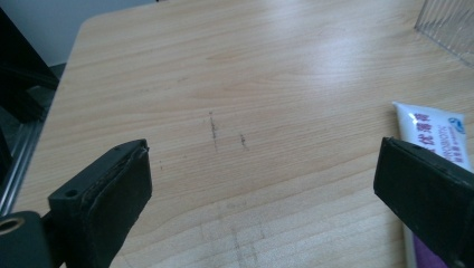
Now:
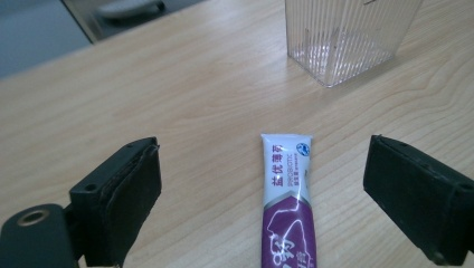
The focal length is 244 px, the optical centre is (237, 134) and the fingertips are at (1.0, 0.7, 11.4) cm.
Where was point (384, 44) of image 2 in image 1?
out of view
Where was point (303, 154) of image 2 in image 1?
[459, 130]
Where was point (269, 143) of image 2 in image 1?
[408, 111]
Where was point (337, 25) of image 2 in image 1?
out of view
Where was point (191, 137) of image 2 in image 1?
[298, 93]
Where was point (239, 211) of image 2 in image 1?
[363, 181]
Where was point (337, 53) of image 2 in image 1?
out of view
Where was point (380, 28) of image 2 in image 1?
out of view
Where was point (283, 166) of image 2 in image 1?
[434, 138]
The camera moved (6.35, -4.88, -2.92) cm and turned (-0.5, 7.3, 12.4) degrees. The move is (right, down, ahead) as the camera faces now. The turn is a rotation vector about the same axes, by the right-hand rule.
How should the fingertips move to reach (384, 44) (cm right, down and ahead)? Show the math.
Same point in image 1: out of view, so can't triangulate
Depth ≈ 24.5 cm
Right of the camera ≈ 14.9 cm
Down from the camera ≈ -9.2 cm
From the fingertips = (right, down, depth) - fingertips = (14.9, -9.2, 24.5) - (1.0, 0.7, 11.4) = (13.9, -9.9, 13.1) cm
Between the fingers? no
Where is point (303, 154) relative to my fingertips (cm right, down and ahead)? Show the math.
Same point in image 1: (459, 130)
Lens distortion: small
Corrected for the turn = (459, 130) rotated by (0.5, -7.3, -12.4) degrees = (403, 88)
Disparity in x = 403 - 303 = 100 px
Pixels from centre = 403 - 237 = 166 px
Depth = (focal length × move right - pixels from centre × move ahead) / disparity = (244 × 6.35 - 166 × (-2.92)) / 100 = (1549.4 - (-484.72)) / 100 = 2034.12 / 100 = 20.3 cm
Right of the camera = (x - centre x) × depth / focal length = (303 - 237) × 20.3 / 244 = 5.5 cm
Down from the camera = (y - centre y) × depth / focal length = (154 - 134) × 20.3 / 244 = 1.7 cm
From the fingertips = (right, down, depth) - fingertips = (5.5, 1.7, 20.3) - (1.0, 0.7, 11.4) = (4.5, 1.0, 8.9) cm
Between the fingers? no
